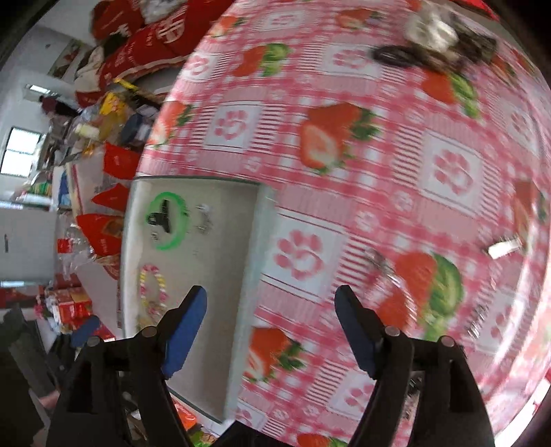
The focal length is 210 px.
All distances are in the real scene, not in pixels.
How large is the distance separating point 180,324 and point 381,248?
165 mm

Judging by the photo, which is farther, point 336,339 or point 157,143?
point 157,143

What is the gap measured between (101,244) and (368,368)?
0.583m

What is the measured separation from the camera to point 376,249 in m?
0.170

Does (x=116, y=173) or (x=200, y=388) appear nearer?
(x=200, y=388)

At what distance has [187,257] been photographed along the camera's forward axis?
0.799 feet

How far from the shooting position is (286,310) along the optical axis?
0.656ft

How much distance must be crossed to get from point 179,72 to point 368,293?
161.8 cm

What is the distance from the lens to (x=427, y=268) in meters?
0.150

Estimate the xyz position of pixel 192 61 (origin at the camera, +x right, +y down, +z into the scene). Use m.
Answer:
(-0.134, -0.301, 0.257)

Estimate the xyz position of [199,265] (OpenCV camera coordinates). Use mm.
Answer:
(-81, 37, 236)

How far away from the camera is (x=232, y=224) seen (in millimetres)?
222

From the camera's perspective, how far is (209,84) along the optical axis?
26.5cm

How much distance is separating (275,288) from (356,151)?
0.512 feet

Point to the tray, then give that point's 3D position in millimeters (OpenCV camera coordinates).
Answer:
(224, 275), at (-49, 45, 223)

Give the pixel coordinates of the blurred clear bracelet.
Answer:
[386, 268]

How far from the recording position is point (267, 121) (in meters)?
0.220

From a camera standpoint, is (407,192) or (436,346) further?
(407,192)

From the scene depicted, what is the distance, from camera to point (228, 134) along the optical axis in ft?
0.785
